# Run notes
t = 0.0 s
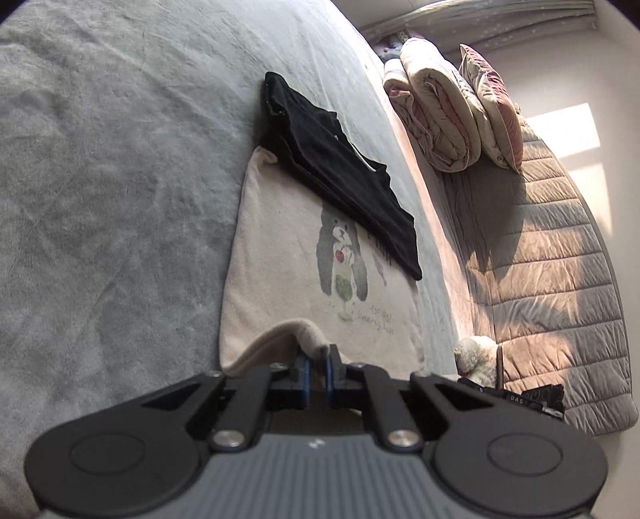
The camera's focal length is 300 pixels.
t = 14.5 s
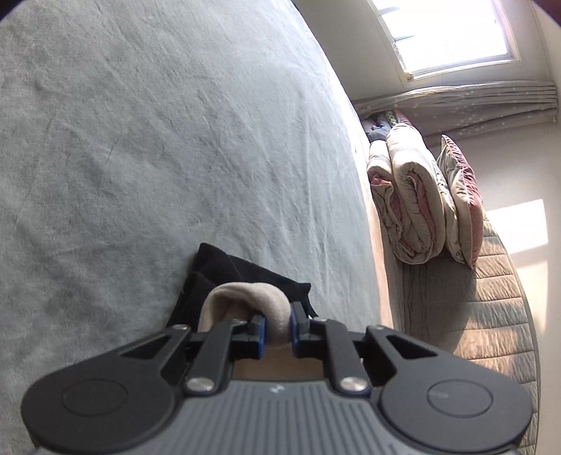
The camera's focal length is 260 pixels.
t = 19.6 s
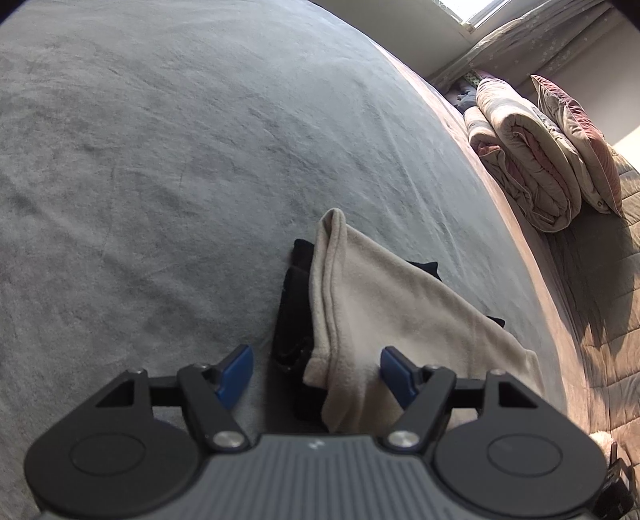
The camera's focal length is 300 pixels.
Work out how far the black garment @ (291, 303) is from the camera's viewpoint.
16.8 cm
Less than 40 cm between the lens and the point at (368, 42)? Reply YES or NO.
NO
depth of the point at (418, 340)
20.6 cm
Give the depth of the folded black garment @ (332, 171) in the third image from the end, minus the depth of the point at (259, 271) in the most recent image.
17.5 cm
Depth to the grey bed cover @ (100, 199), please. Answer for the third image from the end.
13.4 cm
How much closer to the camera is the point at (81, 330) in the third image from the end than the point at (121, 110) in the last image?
5.2 cm
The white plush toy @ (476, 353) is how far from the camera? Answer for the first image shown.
68.0 cm
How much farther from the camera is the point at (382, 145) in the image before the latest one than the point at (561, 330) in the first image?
43.2 cm
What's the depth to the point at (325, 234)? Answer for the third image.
19.4 cm
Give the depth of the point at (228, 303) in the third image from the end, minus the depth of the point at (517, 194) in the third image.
-63.3 cm
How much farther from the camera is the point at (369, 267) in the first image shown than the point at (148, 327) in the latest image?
24.9 cm
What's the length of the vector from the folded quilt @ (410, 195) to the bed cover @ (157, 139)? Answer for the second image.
97.2 cm
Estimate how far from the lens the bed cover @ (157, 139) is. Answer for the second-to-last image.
16.9 cm
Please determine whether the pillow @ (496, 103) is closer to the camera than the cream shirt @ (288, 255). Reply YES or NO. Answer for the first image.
NO
